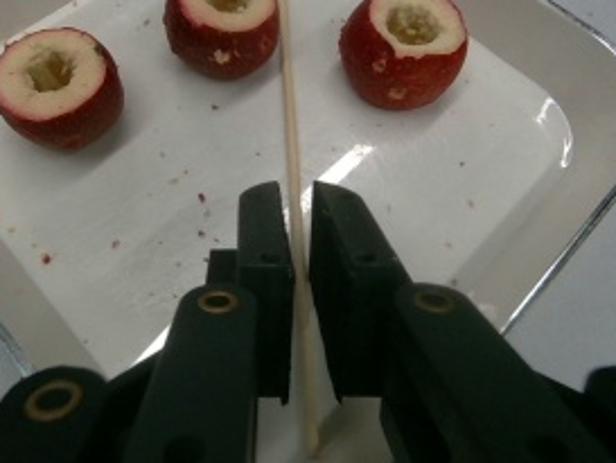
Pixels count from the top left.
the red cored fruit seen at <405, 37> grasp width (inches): 1.3
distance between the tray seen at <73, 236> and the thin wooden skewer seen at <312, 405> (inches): 2.6
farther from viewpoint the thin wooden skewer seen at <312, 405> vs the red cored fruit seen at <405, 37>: red cored fruit
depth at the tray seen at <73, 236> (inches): 4.5
